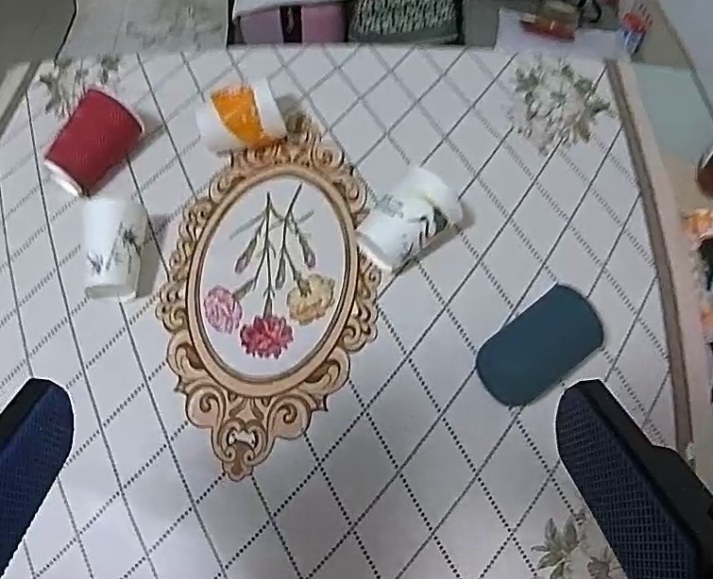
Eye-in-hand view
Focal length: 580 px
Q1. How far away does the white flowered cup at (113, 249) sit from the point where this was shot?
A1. Approx. 20.3 inches

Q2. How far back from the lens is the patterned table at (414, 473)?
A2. Approx. 19.1 inches

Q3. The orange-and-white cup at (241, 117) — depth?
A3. Approx. 22.9 inches

